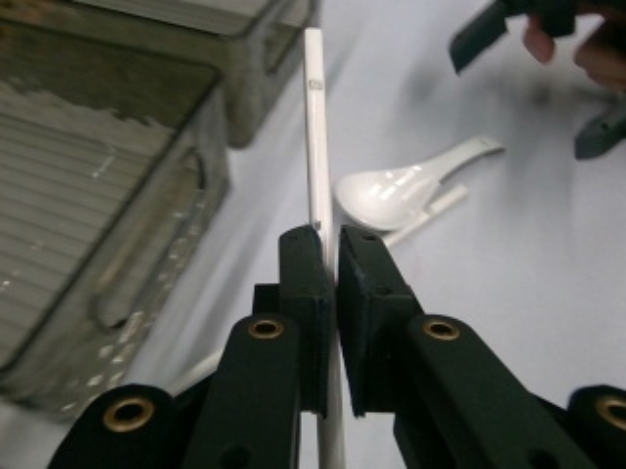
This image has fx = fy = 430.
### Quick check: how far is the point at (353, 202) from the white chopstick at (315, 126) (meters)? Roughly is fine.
0.12

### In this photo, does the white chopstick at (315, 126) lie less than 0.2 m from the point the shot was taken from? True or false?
true

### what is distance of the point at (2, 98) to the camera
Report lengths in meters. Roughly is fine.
0.27

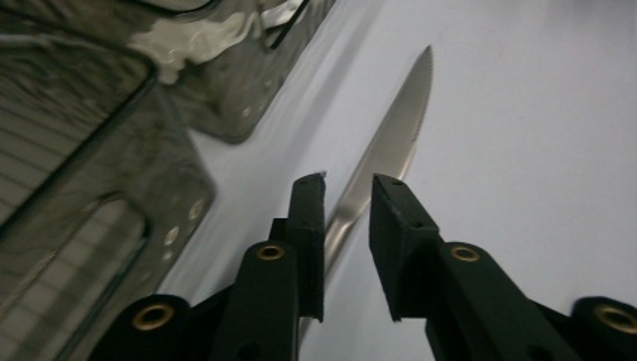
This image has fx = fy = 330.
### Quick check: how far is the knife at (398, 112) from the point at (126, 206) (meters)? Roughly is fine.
0.14

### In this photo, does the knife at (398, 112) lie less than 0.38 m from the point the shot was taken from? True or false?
true

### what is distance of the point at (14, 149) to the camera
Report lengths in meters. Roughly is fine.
0.17

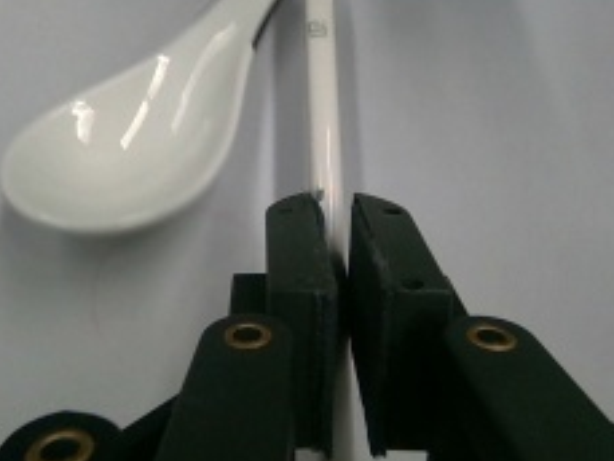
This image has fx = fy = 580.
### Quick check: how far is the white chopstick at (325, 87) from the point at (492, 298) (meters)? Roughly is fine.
0.06

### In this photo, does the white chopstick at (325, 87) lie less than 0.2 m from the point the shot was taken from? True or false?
true

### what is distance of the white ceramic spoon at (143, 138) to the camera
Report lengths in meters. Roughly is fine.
0.14

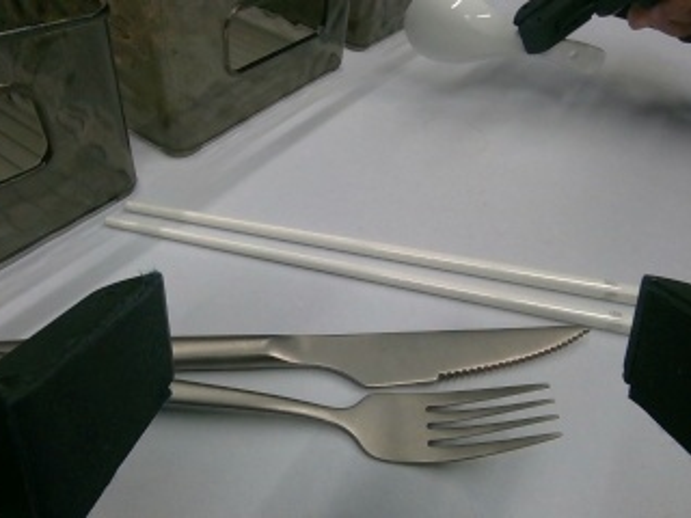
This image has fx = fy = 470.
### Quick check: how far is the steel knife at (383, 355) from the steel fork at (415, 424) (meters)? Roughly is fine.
0.03

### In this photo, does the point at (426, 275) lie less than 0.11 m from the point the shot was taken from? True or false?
false

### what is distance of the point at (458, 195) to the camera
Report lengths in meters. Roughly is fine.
0.25

